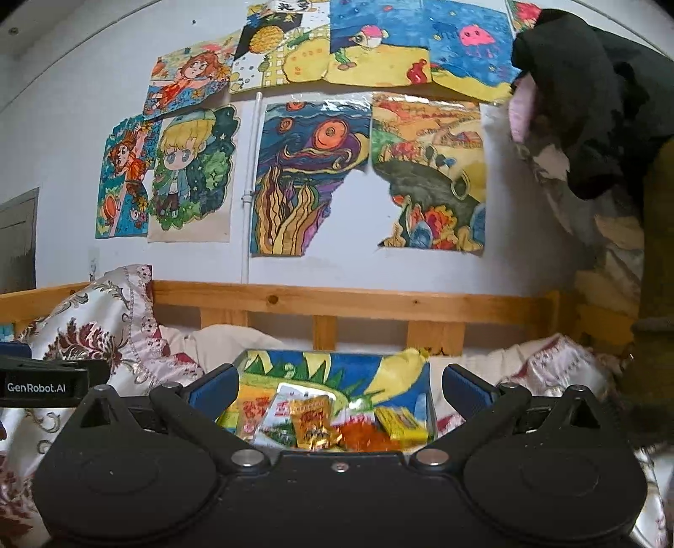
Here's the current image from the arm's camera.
depth order the point at (536,75) vs the point at (73,350) - farther	point at (73,350)
farthest of the point at (210,236) and the point at (430,361)	point at (210,236)
the point at (526,296) range from camera (centimeters)	63.2
range to the point at (439,163) (centimeters)	62.6
measured depth of the point at (152,138) (centimeters)	69.5
direct distance the point at (152,138)–the point at (439,163) (centimeters)	76.6
